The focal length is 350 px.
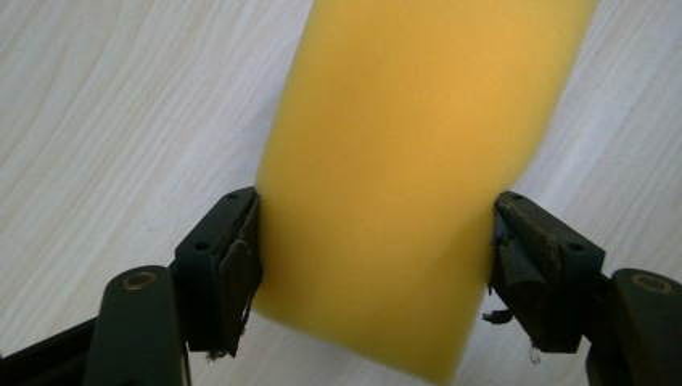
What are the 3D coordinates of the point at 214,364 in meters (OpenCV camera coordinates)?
(-0.063, 0.086, 0.174)

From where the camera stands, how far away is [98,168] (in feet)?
0.613

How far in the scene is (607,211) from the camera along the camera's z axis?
0.161 meters

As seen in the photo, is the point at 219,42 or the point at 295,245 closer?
the point at 295,245

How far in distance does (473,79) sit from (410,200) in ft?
0.114

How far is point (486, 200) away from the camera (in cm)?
9.4

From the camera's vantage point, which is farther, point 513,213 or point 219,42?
point 219,42

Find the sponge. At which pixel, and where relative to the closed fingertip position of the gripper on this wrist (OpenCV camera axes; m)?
(419, 176), offset (0.011, -0.012, -0.021)

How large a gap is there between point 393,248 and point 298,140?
0.040 meters

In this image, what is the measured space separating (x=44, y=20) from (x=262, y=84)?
13.4cm

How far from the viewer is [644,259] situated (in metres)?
0.159

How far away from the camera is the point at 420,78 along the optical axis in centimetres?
9.0

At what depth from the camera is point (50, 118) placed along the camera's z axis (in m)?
0.191

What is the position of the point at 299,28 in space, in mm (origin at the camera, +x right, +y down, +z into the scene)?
(-21, -86, 180)

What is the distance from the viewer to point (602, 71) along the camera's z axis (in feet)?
0.541

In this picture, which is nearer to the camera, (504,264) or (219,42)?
(504,264)

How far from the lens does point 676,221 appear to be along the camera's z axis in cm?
15.8

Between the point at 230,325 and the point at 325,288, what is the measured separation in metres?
0.031
